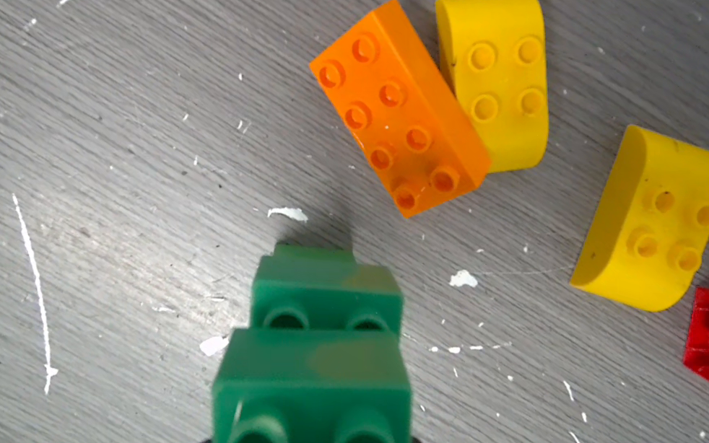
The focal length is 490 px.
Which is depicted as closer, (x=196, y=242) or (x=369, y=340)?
(x=369, y=340)

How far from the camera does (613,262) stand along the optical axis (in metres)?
0.186

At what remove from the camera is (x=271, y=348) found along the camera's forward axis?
0.289 ft

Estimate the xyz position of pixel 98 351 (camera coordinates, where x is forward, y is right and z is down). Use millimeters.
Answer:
(197, -107, 50)

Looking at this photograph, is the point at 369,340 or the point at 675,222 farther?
the point at 675,222

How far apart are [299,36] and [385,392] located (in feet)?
0.450

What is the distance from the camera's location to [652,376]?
218 mm

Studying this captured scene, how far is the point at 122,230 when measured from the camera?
0.616 feet

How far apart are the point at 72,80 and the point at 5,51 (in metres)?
0.027

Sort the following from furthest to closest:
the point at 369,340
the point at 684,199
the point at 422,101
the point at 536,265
the point at 536,265 → the point at 684,199 → the point at 422,101 → the point at 369,340

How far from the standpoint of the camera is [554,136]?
7.66 inches

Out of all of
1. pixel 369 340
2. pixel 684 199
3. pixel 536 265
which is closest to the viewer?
pixel 369 340

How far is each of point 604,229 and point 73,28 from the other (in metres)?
0.214

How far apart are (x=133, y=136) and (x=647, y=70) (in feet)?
0.655

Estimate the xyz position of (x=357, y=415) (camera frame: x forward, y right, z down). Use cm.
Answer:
(7.8, 0.0, 2.8)

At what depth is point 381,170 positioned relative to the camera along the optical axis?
0.171m

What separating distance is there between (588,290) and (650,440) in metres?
0.075

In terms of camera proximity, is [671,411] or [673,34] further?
[671,411]

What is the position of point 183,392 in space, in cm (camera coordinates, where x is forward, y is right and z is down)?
(20.4, -7.3, 6.6)

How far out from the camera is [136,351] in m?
0.198

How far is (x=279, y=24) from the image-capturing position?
0.177m

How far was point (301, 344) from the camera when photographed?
3.55 inches

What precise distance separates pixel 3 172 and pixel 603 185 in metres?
0.237
